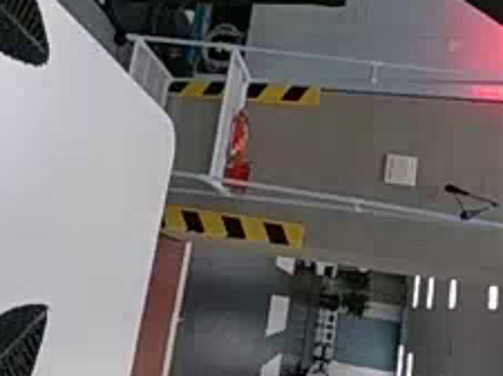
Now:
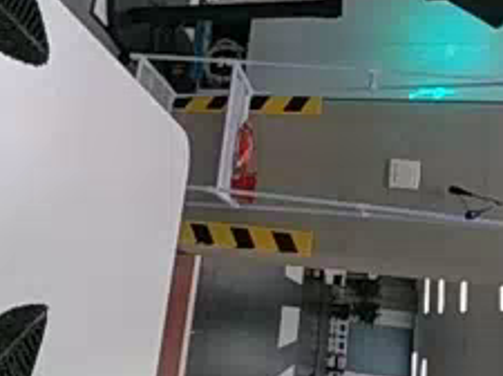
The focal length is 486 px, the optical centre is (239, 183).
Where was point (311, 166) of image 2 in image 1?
[307, 158]
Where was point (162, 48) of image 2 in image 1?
[160, 29]
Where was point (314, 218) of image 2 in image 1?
[305, 210]
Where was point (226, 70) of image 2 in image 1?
[225, 55]
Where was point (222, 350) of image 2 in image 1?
[209, 337]
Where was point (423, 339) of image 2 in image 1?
[410, 332]
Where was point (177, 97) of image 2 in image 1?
[173, 81]
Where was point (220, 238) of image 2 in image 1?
[211, 226]
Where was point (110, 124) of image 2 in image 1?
[83, 109]
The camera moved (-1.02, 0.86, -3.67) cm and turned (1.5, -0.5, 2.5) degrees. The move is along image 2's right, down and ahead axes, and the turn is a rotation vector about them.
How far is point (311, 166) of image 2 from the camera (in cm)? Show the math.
Match in image 1: (307, 158)
Lens distortion: small
Corrected for the turn = (307, 158) rotated by (-1.5, 0.5, -2.5) degrees = (310, 168)
Disparity in y = 168 - 166 = 2 px, too small to triangulate
Depth by eye: about 214.7 cm
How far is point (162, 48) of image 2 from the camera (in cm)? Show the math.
Match in image 1: (160, 29)
Lens distortion: small
Corrected for the turn = (160, 29) rotated by (-1.5, 0.5, -2.5) degrees = (159, 47)
Disparity in x = 159 - 162 = -3 px, too small to triangulate
Depth by eye: about 234.1 cm
